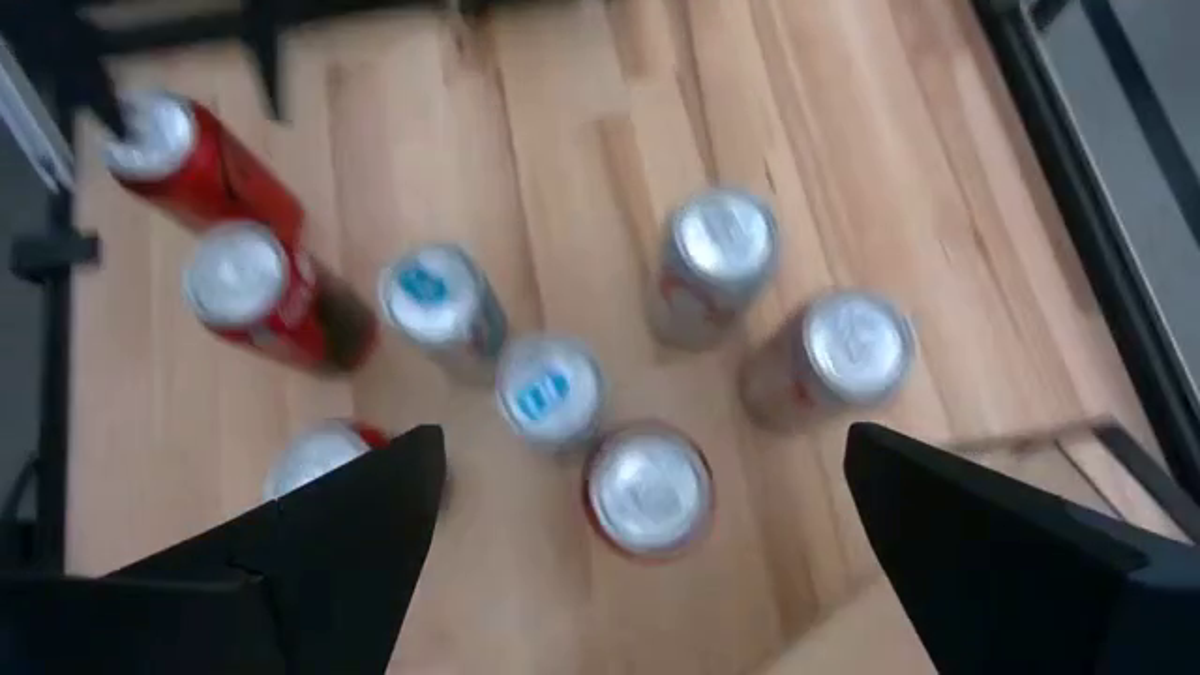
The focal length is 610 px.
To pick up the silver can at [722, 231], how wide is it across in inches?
Around 2.2 inches
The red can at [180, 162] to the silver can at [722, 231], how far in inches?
Around 11.7 inches
